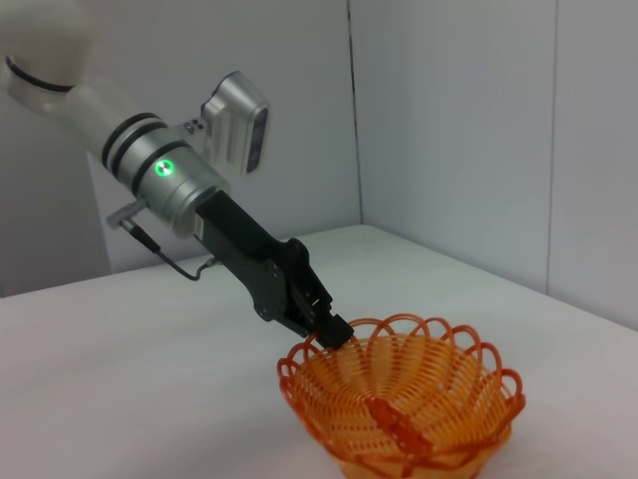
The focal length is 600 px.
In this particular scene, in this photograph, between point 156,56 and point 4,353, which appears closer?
point 4,353

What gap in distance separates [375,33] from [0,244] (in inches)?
29.81

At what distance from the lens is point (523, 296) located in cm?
65.4

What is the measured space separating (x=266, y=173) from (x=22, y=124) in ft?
1.500

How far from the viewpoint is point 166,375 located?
0.547 meters

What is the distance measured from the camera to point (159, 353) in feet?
1.945

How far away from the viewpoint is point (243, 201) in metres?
0.939

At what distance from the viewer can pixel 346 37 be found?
3.082 ft

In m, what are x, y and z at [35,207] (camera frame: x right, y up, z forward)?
(-0.523, 0.061, 1.099)

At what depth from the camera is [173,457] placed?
427 millimetres

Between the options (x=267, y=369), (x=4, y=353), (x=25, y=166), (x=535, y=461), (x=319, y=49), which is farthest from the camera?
(x=25, y=166)

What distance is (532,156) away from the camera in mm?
631

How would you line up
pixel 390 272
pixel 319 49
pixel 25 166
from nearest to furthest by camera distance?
pixel 390 272 < pixel 319 49 < pixel 25 166

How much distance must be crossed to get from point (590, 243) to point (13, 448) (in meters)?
0.528

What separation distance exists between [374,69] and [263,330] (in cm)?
46.1

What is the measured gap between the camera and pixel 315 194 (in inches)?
38.93

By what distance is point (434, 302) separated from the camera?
25.95 inches

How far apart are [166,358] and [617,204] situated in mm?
441

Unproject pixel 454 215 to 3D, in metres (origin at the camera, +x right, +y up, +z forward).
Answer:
(0.167, 0.034, 0.787)

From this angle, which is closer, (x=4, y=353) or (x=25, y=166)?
(x=4, y=353)

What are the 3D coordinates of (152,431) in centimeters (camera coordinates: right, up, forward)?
(-13.1, -14.4, 46.0)

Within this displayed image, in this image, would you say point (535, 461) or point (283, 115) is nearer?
point (535, 461)

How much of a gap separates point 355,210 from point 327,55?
256 mm
